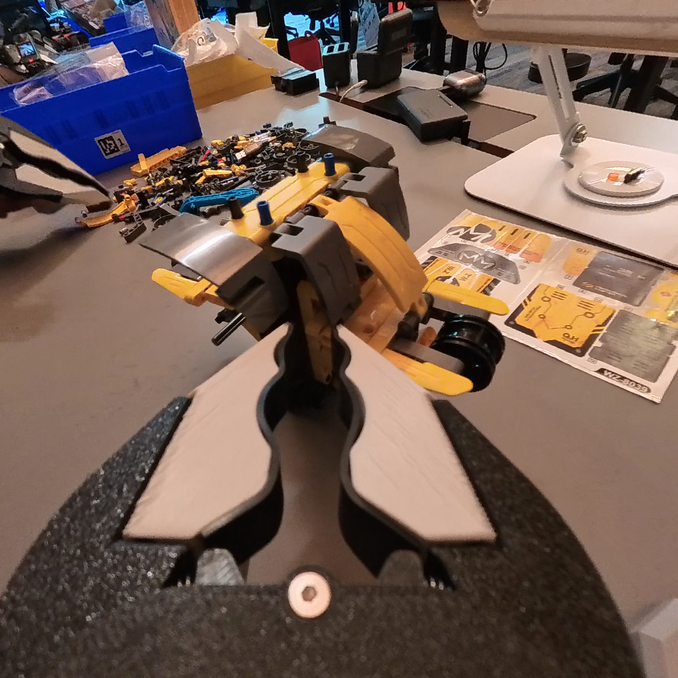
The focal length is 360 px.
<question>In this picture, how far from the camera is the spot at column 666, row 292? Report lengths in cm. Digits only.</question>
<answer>26.6</answer>
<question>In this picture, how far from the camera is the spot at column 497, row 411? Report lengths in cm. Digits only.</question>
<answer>21.5</answer>
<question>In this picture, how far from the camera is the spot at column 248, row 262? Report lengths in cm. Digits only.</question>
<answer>13.2</answer>
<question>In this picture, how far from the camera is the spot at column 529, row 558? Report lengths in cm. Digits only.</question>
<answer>6.0</answer>
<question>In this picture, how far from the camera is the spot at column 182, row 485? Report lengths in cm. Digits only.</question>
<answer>6.9</answer>
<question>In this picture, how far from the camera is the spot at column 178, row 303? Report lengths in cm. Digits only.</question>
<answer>31.9</answer>
